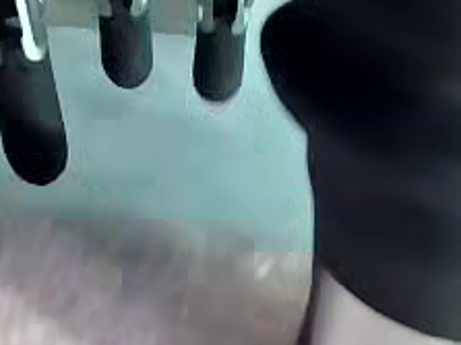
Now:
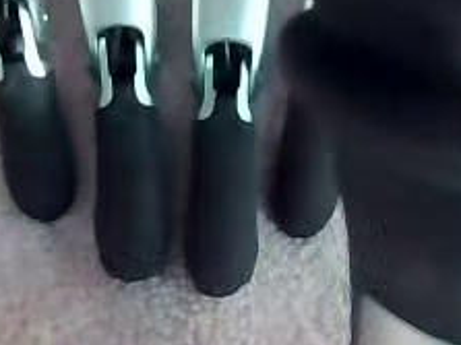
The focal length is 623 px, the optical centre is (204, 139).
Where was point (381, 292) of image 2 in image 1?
on the gripper
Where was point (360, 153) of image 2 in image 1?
on the gripper
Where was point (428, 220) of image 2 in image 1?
on the gripper
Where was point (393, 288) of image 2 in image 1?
on the gripper
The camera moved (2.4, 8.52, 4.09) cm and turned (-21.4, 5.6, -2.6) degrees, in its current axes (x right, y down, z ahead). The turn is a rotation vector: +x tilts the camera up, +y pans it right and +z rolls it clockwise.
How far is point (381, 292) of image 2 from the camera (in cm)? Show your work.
Same point in image 1: it moves with the camera, so can't triangulate
Estimated depth ≈ 7.3 cm
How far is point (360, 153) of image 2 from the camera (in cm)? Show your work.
Same point in image 1: it moves with the camera, so can't triangulate
Estimated depth ≈ 6.5 cm
